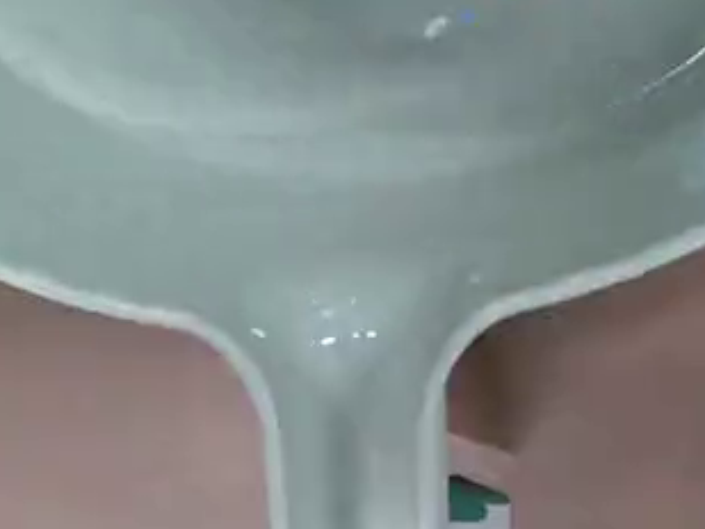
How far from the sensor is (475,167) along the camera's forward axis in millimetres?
190

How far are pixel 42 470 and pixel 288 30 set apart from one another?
13.5 cm

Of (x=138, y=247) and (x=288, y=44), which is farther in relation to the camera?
(x=288, y=44)

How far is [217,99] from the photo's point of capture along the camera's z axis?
20.2cm

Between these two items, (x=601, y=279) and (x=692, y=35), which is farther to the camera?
(x=692, y=35)

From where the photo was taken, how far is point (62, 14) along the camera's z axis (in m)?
0.202

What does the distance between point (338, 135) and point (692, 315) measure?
0.309 feet

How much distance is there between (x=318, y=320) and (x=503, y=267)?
34mm

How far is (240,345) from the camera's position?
0.152 meters

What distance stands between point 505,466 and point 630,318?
52 mm

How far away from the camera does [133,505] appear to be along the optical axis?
244 mm

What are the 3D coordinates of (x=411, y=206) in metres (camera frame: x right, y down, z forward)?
(0.013, -0.012, 0.185)

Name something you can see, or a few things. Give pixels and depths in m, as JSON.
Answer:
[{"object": "dustpan", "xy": [379, 151], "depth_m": 0.196}]

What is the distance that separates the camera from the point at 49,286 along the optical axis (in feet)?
0.502

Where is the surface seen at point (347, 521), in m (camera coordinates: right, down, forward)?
(-0.001, 0.043, 0.146)

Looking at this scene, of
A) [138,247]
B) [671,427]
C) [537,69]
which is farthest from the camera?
[671,427]

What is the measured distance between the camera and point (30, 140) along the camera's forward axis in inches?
7.41

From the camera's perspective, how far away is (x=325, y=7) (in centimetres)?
20.1
